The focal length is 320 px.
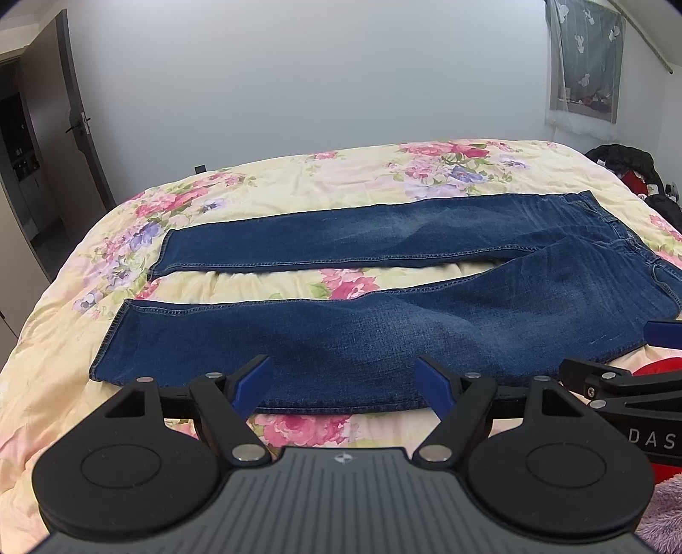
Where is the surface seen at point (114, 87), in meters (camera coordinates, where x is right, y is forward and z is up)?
(-1.628, 1.503, 1.414)

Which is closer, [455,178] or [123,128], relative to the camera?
[455,178]

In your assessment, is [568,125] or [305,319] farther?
[568,125]

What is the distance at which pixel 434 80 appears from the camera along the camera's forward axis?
1.652m

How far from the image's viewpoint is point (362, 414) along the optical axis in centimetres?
32.1

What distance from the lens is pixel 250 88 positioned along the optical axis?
1.681m

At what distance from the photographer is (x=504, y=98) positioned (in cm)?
169.0

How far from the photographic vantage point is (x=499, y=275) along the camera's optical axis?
41.2cm

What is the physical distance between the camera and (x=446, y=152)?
32.83 inches

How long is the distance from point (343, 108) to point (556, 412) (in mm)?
2059

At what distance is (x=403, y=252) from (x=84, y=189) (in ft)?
7.844

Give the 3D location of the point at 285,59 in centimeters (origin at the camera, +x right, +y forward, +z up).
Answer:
(-34.5, 157.2, 137.3)

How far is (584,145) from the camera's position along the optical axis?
1.846m

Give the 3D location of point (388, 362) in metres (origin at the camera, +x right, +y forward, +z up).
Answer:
(0.049, 0.330, -0.083)

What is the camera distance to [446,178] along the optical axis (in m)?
0.705

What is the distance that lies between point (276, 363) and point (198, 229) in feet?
1.412

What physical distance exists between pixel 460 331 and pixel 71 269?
840 mm

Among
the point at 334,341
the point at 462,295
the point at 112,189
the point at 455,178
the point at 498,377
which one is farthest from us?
the point at 112,189

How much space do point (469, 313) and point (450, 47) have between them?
1947mm

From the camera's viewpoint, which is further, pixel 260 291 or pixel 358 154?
pixel 358 154

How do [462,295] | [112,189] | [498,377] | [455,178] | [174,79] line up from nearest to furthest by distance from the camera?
[498,377] → [462,295] → [455,178] → [174,79] → [112,189]

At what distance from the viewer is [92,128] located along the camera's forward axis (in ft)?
5.466

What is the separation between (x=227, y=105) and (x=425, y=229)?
1.825 meters
